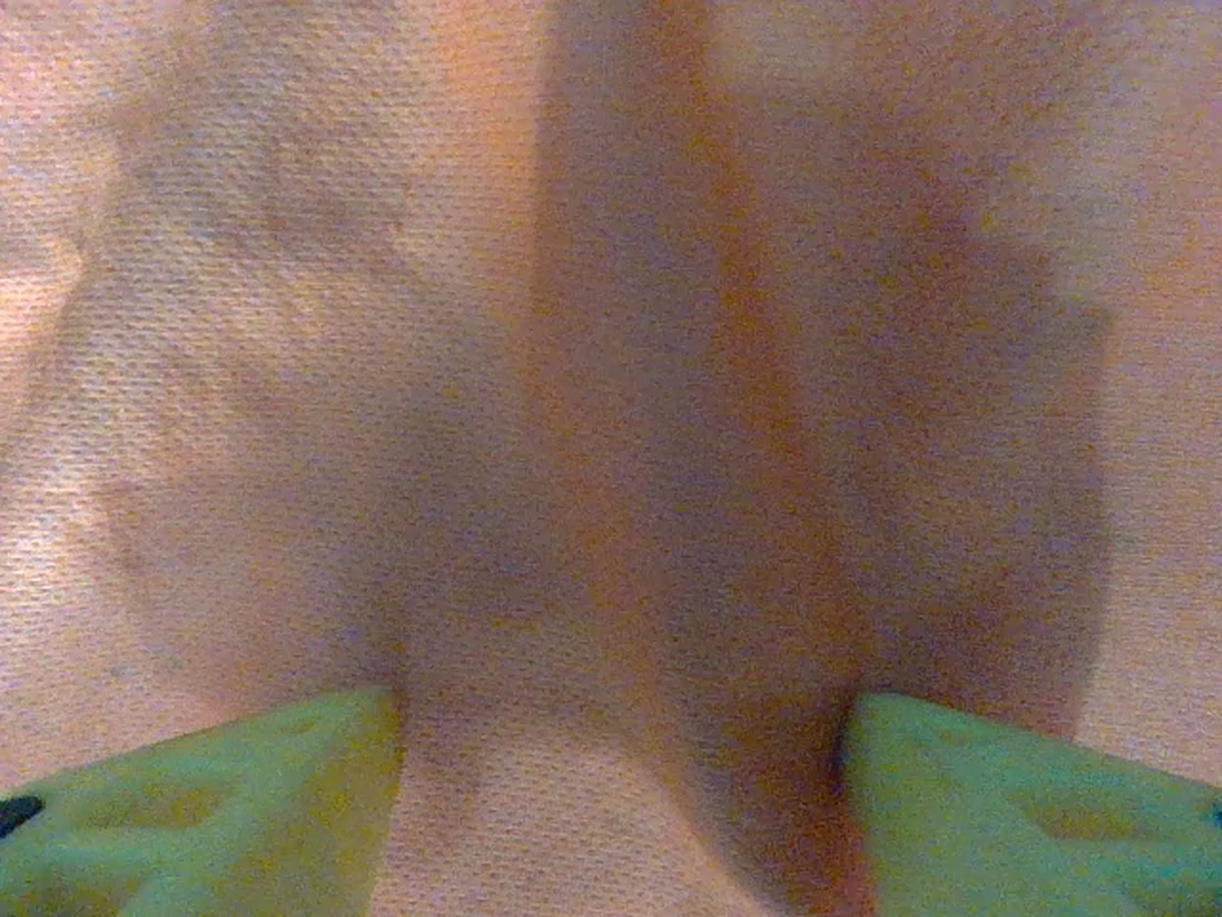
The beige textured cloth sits 4in from the camera.
